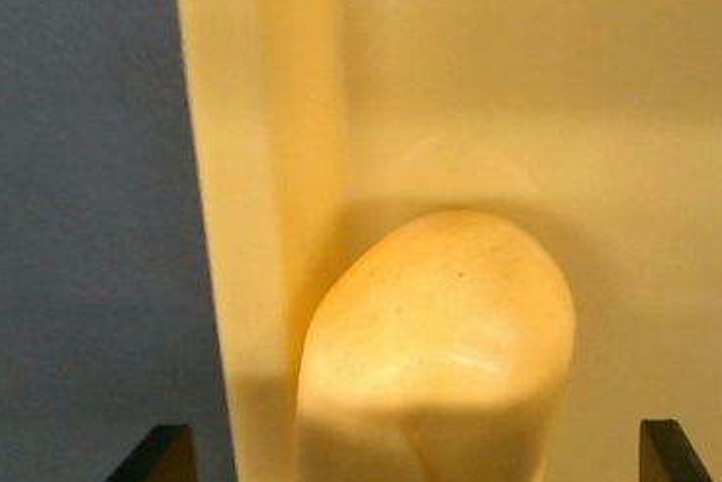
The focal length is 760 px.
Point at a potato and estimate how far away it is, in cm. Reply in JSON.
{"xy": [433, 433], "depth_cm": 14.8}
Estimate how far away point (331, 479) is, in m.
0.153
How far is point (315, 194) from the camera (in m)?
0.165
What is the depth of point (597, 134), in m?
0.177
